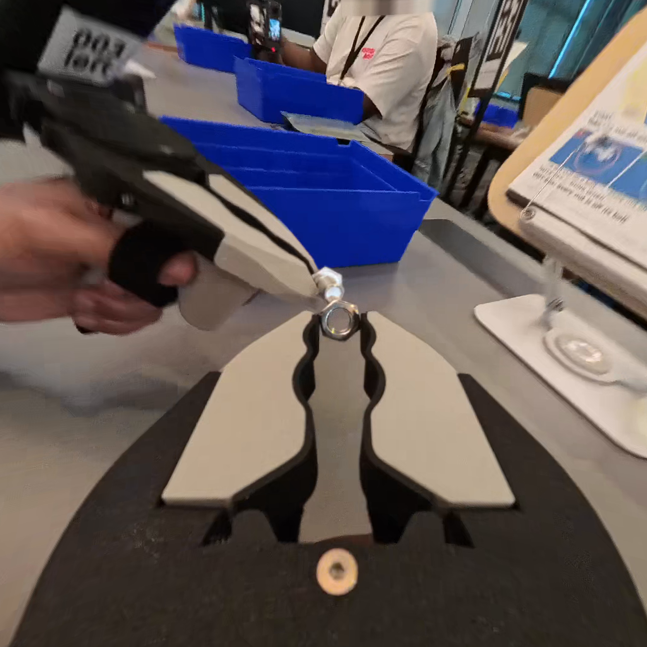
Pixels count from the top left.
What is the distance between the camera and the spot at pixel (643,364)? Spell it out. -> thirty-nine centimetres
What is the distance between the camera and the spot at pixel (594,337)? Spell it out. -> forty-one centimetres
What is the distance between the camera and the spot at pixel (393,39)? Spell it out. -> one hundred eight centimetres
